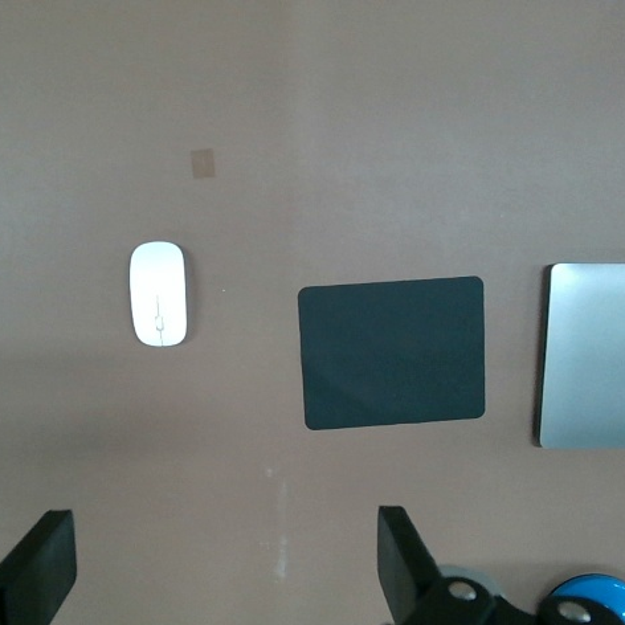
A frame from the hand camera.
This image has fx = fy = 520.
Given the gripper's current pointing direction, how far ahead of the fingertips is the mouse in centimeters? Digits only. Answer: 39.6
Give the two-axis move, ignoring depth, that centers the gripper on the mouse. Use centimeters. Digits only. Positive means right and up. Answer: -10.1, 8.7
